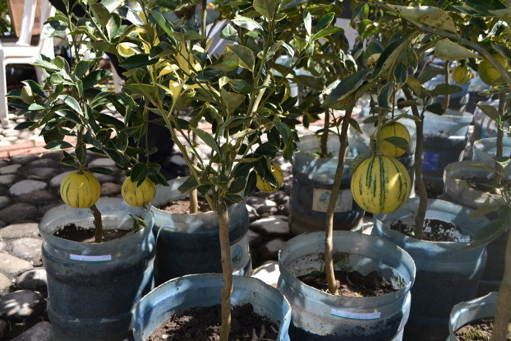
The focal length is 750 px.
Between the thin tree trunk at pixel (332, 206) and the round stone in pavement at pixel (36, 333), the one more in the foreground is the thin tree trunk.
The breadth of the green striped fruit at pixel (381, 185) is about 10 centimeters.
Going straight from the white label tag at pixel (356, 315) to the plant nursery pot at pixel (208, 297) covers 29 centimeters.
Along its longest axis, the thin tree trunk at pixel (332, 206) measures 34 centimeters.
